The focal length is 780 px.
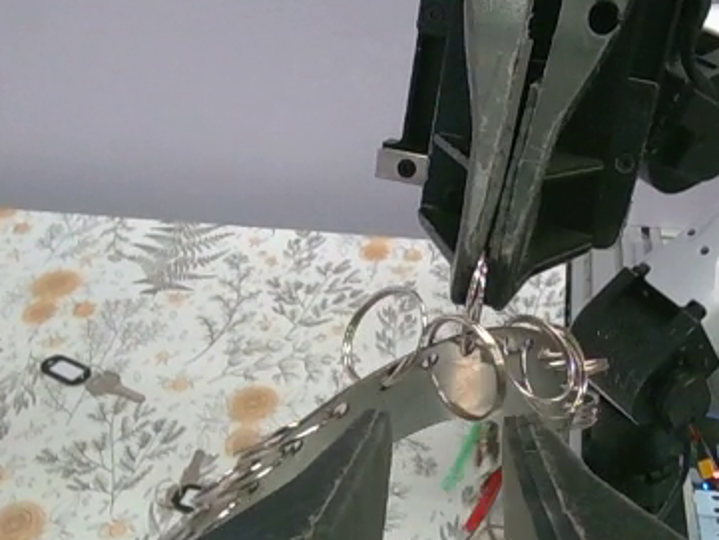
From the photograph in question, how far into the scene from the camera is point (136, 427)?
61.1 cm

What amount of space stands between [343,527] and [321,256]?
0.693 meters

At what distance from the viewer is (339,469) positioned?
0.357 feet

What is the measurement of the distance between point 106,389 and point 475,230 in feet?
1.782

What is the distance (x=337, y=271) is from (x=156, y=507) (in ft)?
0.958

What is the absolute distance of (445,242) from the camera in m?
0.208

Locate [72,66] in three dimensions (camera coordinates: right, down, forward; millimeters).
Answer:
(-282, -200, 830)

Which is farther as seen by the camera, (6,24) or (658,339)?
(6,24)

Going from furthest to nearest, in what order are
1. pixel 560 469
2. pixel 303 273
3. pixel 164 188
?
pixel 164 188 → pixel 303 273 → pixel 560 469

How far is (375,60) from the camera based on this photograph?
0.755m

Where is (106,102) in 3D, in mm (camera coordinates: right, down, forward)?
(-255, -169, 845)

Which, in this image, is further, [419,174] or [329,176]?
[329,176]

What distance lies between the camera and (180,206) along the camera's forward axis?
90.0 centimetres

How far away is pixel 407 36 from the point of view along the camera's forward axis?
73.4 centimetres

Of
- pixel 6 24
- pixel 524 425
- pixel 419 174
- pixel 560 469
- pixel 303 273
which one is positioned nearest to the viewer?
pixel 560 469

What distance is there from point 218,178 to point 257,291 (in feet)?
0.603

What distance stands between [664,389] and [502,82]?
1.045ft

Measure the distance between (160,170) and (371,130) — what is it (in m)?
0.241

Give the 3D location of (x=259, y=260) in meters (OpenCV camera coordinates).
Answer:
(-0.095, -0.008, 0.782)

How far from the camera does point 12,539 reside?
0.536 metres

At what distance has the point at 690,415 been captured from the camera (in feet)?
1.509

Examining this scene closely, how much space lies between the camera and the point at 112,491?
0.561 meters

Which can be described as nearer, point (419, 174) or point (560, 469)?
point (560, 469)
